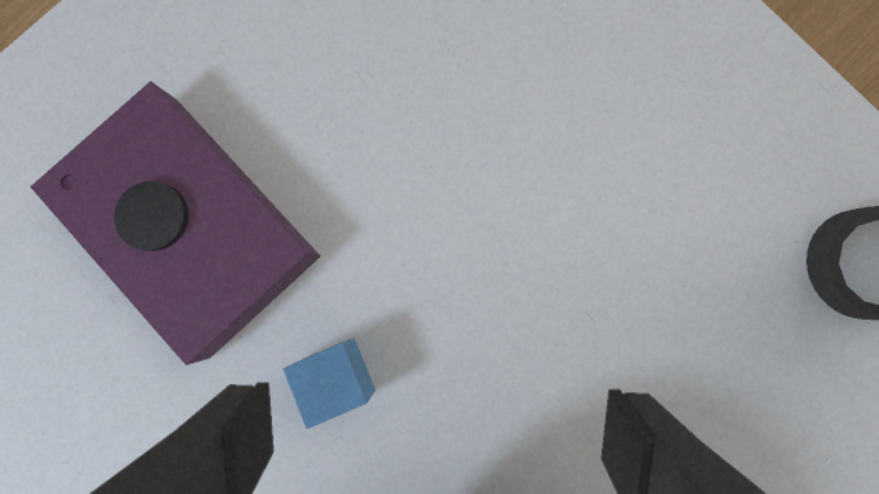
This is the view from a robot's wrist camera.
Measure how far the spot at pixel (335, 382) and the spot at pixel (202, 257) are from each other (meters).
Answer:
0.138
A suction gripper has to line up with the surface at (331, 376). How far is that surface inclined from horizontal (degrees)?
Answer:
0
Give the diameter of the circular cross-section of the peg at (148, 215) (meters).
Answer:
0.052
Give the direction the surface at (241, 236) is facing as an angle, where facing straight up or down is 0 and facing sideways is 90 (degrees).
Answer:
0
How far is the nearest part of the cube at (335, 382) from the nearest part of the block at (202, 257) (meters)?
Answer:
0.052
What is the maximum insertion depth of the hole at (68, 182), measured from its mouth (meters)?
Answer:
0.003
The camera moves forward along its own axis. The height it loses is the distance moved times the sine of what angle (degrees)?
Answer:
85
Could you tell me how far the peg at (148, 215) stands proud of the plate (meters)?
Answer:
0.008
